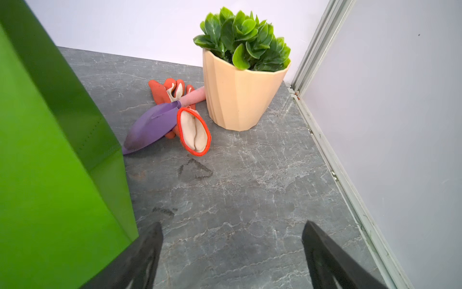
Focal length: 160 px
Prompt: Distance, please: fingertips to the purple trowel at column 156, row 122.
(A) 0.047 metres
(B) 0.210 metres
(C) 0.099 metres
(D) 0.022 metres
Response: B

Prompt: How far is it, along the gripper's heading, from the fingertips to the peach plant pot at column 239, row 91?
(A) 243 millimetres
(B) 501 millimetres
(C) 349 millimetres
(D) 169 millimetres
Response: D

